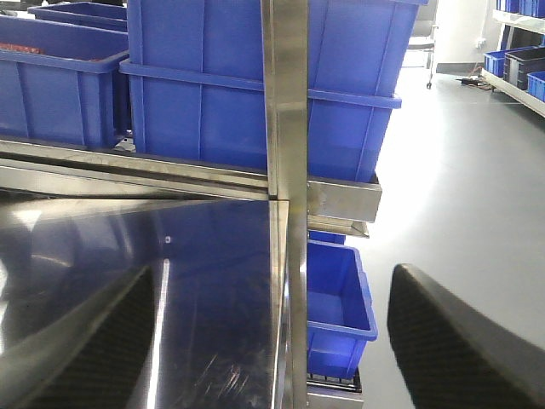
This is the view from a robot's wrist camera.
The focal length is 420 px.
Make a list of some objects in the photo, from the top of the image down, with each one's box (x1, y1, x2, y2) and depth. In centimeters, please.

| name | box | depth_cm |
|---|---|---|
| metal shelving rack | [0, 0, 382, 409] | 77.7 |
| blue plastic bin | [128, 0, 427, 97] | 69.1 |
| blue plastic bin | [28, 2, 127, 32] | 116.9 |
| blue plastic bin | [0, 16, 128, 147] | 72.5 |
| blue plastic bin | [120, 61, 401, 182] | 75.7 |
| blue plastic bin | [307, 241, 378, 378] | 134.7 |

